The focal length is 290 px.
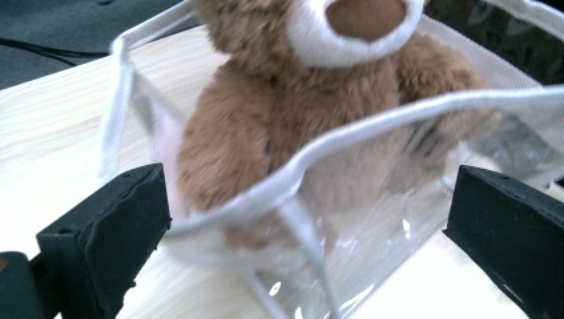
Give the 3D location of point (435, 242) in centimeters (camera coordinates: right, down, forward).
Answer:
(16.0, 8.6, 30.0)

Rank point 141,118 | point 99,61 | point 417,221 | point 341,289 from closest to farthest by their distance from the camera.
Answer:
1. point 341,289
2. point 417,221
3. point 141,118
4. point 99,61

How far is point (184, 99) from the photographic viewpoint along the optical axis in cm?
36.3

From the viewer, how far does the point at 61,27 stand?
1.31 metres

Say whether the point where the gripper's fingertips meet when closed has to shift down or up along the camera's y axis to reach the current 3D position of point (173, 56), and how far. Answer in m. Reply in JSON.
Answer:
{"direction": "up", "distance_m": 0.150}

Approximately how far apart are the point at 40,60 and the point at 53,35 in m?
0.16

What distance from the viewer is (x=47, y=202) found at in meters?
0.28

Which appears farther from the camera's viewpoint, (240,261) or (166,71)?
(166,71)

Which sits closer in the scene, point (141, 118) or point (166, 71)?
point (141, 118)

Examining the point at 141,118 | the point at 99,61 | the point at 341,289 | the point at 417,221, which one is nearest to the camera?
the point at 341,289

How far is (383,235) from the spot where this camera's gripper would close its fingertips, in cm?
21.9

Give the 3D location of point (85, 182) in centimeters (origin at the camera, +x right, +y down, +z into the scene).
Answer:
(-20.5, 2.4, 29.9)

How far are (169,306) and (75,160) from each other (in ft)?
0.62

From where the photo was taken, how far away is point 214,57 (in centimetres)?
40.3

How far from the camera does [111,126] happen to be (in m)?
0.33

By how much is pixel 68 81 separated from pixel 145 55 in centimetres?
10.0

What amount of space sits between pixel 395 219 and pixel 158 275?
0.24 meters

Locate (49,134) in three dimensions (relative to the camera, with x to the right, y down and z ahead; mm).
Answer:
(-261, -28, 322)

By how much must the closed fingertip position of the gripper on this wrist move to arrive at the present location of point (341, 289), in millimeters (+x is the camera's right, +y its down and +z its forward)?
(46, 114, 156)

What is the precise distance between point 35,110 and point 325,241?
0.36 meters

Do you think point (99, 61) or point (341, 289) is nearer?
point (341, 289)

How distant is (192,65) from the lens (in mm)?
391

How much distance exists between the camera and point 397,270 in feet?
0.93

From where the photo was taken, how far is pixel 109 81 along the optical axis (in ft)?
1.20

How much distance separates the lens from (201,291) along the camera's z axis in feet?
0.85

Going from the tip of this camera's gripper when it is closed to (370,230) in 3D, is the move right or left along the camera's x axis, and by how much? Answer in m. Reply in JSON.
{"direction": "right", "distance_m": 0.082}

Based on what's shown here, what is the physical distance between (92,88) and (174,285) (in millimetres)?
267
